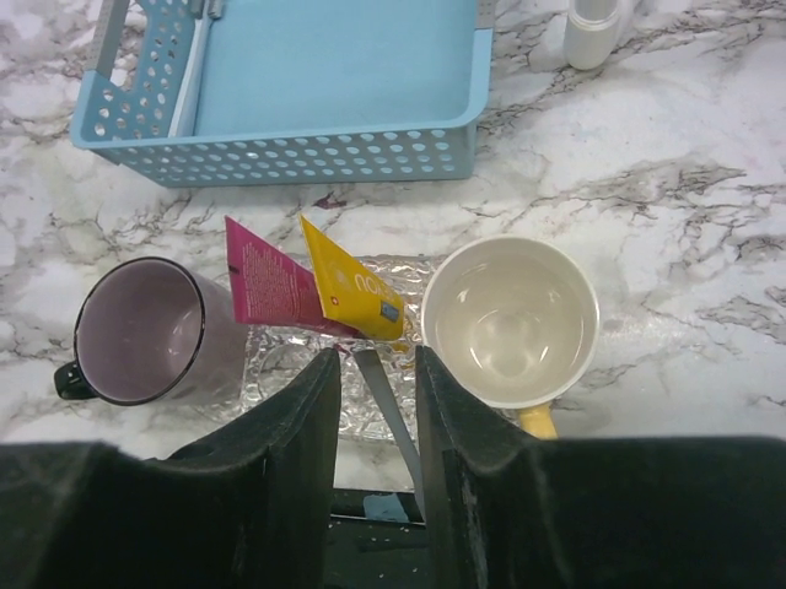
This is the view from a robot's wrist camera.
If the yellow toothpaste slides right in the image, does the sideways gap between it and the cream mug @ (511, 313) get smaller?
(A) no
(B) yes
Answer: (B) yes
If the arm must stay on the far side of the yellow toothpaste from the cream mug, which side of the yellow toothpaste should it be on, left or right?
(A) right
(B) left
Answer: (B) left
